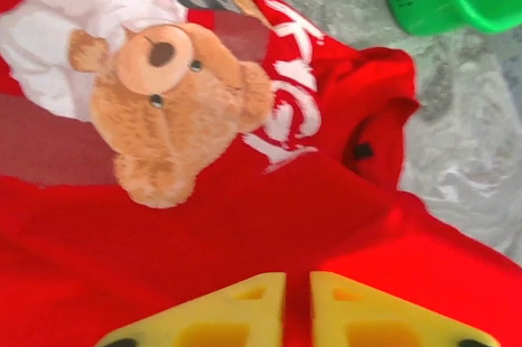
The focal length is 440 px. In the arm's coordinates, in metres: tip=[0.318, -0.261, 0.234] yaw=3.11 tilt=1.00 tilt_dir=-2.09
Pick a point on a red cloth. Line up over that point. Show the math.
Red cloth: pixel (37, 270)
Going straight down, the gripper lands at: (102, 306)
Error right in the image ~ -0.032 m
Error up in the image ~ 0.017 m
Image right, in the arm's axes = (cos(yaw), sin(yaw)) = (cos(3.11), sin(3.11)) = (-1.000, 0.032)
Image up, in the arm's axes = (-sin(yaw), cos(yaw)) = (-0.032, -1.000)
Move = error right * image right + error up * image up = -0.032 * (-1.000, 0.032) + 0.017 * (-0.032, -1.000) = (0.031, -0.018) m
New position = tip + move = (0.318, -0.261) + (0.031, -0.018) = (0.349, -0.279) m
Distance to move = sqrt(0.031**2 + (-0.018)**2) = 0.036 m
Lined up before the move (within 0.02 m)? 0.036 >= 0.02, so no
